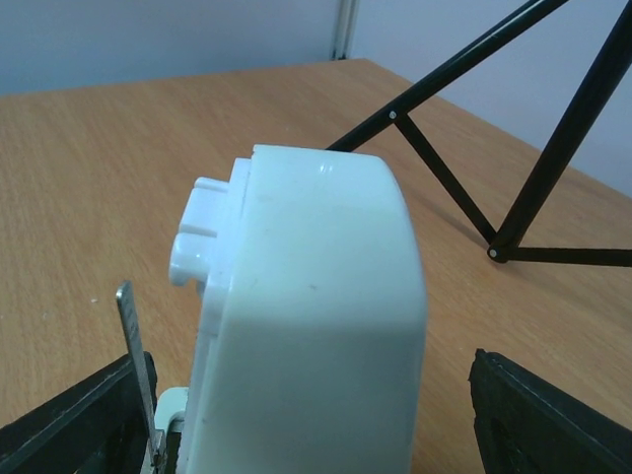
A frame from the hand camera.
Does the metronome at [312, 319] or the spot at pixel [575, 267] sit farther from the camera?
The spot at pixel [575, 267].
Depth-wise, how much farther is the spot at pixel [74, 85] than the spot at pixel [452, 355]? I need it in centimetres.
27.7cm.
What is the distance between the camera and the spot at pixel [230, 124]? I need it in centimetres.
49.0cm.
